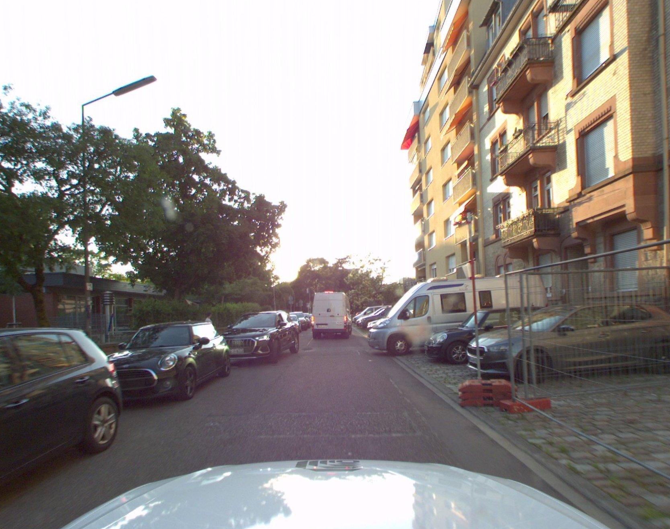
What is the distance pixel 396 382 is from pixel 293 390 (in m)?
2.16

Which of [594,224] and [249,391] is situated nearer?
[249,391]

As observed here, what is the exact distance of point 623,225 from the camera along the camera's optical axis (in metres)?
12.6

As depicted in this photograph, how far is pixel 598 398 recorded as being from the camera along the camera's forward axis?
5.80 m

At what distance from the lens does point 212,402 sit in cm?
626

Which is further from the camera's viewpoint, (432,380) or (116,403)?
(432,380)

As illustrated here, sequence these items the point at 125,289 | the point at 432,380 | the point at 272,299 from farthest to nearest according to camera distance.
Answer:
the point at 272,299 > the point at 125,289 > the point at 432,380

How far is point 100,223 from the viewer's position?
11.0 metres

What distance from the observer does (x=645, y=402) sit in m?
5.52

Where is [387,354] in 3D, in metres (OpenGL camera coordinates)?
(1.78, -3.05, -13.07)

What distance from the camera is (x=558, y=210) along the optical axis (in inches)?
623

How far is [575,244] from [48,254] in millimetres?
17499

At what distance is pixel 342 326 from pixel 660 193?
45.4 ft

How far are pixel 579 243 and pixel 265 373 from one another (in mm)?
13206

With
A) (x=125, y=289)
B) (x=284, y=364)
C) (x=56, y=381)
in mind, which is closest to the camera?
(x=56, y=381)

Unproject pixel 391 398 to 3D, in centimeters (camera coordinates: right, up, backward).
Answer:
(95, -224, -637)

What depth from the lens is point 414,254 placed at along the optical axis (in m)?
42.0

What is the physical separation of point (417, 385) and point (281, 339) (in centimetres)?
575

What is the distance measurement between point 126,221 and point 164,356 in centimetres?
703

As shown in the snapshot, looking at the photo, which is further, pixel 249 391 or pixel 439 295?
pixel 439 295

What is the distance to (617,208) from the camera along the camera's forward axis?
11.9 metres

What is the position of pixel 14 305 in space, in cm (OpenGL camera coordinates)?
(-1701, -218, -2002)

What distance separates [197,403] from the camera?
623 centimetres
